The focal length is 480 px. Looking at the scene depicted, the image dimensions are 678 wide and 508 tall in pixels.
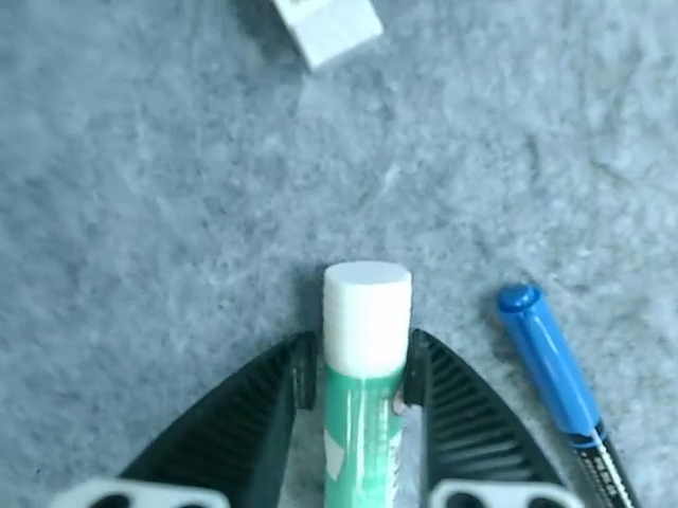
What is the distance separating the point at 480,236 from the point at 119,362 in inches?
3.77

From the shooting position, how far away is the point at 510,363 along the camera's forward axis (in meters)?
0.127

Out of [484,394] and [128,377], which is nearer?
[484,394]

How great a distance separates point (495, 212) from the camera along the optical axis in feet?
0.380

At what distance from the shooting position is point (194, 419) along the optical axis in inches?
3.56

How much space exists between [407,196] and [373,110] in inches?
0.84

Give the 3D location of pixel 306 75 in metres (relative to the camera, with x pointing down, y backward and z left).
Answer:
(-0.039, -0.105, 0.010)

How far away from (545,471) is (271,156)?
83 mm

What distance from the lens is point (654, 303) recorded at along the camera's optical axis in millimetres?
125

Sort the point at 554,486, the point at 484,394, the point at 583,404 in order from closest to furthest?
the point at 554,486 → the point at 484,394 → the point at 583,404

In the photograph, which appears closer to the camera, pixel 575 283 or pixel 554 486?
pixel 554 486

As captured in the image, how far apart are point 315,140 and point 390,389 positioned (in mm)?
60

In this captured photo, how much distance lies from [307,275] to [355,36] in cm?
5.5

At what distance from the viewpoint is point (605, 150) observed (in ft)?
0.372

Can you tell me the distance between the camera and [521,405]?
0.131 metres

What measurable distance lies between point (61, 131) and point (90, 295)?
38 millimetres

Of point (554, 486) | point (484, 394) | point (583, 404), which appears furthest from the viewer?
point (583, 404)

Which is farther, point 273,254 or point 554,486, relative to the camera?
point 273,254

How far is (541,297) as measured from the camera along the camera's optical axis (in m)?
0.114

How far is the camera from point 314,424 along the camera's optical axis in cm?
13.0

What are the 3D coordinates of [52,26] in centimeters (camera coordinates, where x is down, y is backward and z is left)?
(-4.8, -10.0, 6.3)

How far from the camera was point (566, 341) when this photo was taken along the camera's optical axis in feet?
0.389

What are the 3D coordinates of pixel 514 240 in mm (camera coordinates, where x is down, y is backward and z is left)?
(-3, -118, -40)
